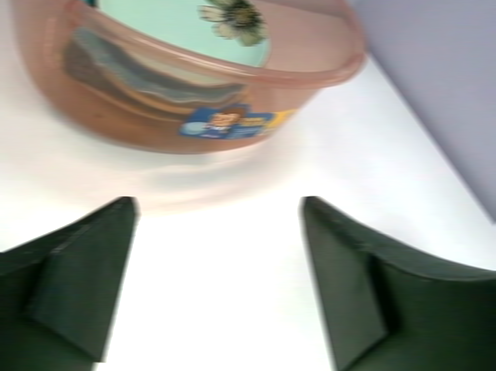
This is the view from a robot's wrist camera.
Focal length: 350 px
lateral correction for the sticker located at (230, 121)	right 0.6 cm
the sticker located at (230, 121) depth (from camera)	35.2 cm
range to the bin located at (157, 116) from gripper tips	19.6 cm
